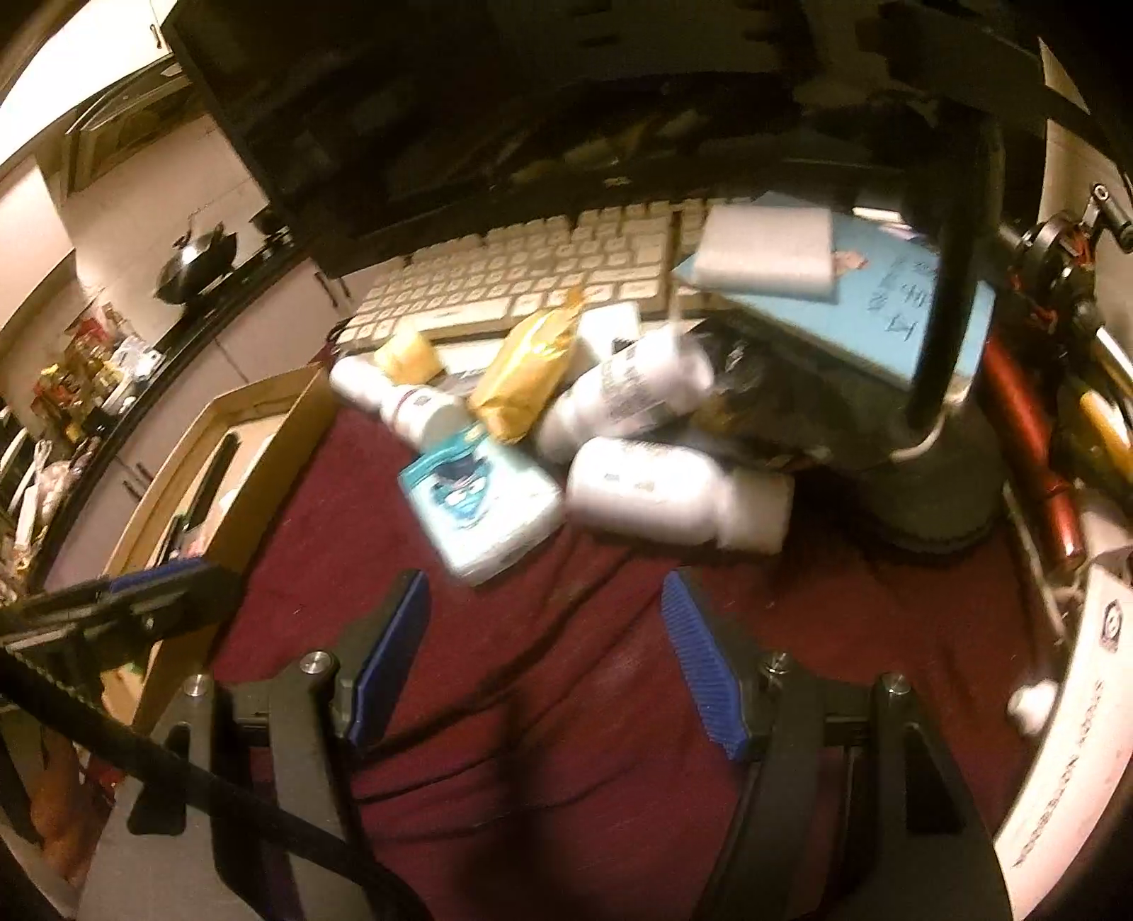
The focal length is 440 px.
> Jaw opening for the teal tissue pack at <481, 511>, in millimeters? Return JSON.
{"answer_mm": 58}
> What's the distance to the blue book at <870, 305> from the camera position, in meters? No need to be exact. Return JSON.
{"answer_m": 0.16}
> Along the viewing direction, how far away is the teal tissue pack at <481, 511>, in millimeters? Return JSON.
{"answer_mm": 184}
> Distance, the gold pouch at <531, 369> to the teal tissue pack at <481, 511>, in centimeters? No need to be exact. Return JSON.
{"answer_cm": 6}
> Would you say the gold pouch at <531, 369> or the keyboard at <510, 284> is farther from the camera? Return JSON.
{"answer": "keyboard"}
